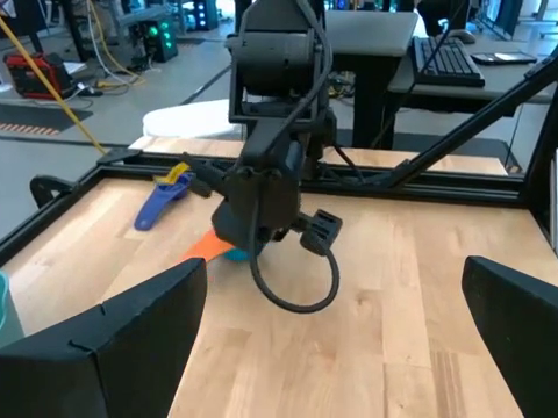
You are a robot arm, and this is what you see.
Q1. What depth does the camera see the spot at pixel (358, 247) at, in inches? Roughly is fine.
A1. 20in.

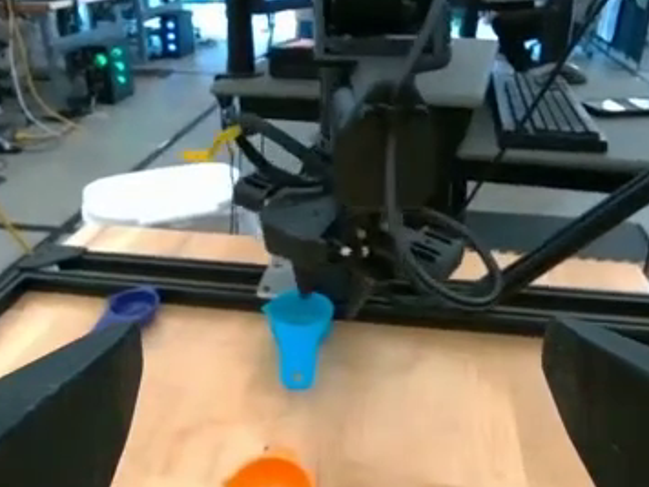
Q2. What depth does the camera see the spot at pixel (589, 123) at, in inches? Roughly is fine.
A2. 38in.

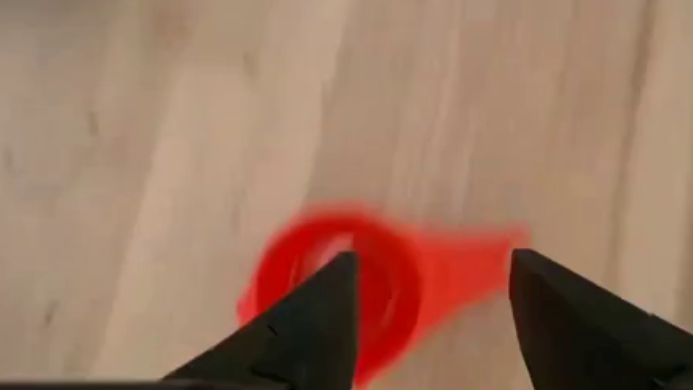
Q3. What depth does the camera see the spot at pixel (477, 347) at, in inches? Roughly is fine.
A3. 12in.

